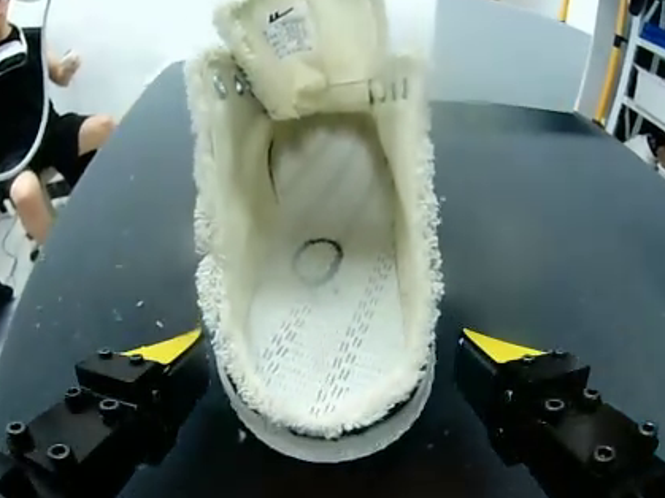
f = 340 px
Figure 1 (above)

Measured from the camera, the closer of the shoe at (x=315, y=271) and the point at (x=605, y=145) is the shoe at (x=315, y=271).
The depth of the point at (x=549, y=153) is 0.282 m.
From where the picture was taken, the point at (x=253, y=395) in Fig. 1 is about 0.079 m away.
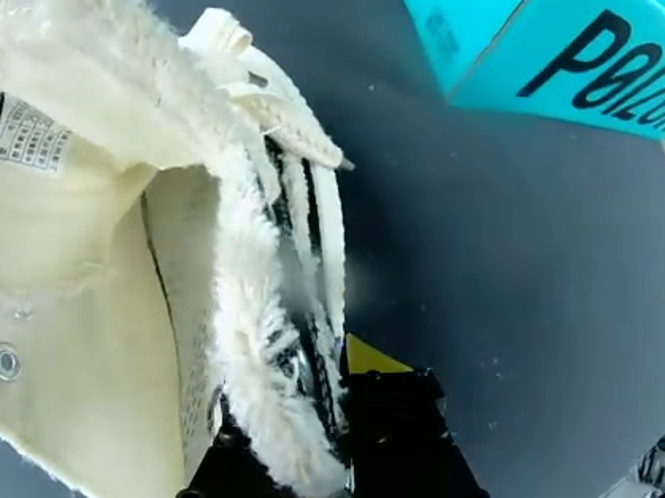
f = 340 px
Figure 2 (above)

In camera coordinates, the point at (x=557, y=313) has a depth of 0.200 m.
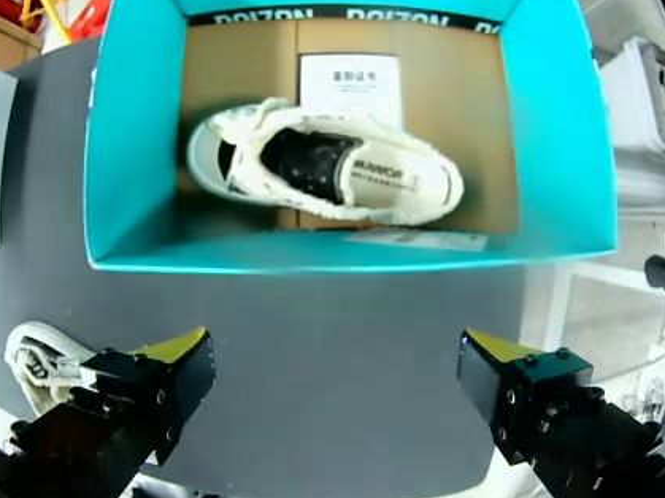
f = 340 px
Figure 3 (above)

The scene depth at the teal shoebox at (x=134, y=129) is 0.248 m.
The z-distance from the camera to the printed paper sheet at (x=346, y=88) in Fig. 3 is 0.332 m.
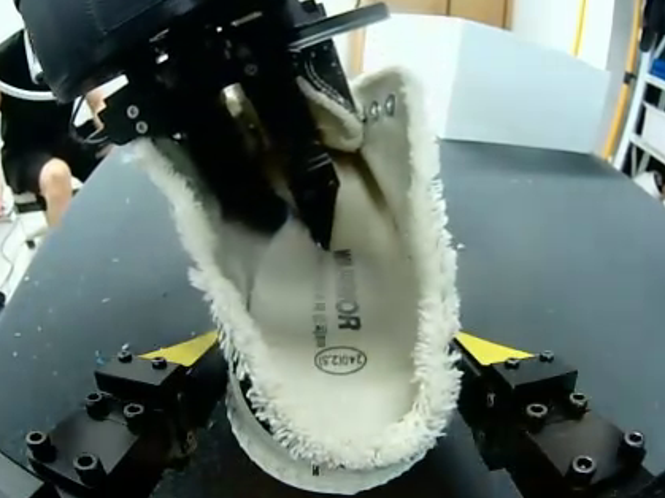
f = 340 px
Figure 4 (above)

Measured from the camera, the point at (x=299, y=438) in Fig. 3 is 0.375 m away.
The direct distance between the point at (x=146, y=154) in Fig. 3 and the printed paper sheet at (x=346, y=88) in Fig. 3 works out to 0.218 m.
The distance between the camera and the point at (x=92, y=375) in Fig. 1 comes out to 0.065 m.
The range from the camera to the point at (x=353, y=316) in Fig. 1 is 0.133 m.
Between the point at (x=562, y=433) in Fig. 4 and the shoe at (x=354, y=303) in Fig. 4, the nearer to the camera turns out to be the point at (x=562, y=433) in Fig. 4.
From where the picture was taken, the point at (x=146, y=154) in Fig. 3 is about 0.275 m away.
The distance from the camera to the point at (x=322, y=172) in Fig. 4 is 0.138 m.
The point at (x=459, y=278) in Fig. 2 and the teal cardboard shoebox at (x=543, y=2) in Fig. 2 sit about 0.165 m from each other.
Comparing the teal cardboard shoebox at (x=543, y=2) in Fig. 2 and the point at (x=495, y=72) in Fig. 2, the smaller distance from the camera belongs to the teal cardboard shoebox at (x=543, y=2) in Fig. 2.
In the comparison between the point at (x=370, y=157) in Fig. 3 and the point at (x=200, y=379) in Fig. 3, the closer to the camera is the point at (x=200, y=379) in Fig. 3.
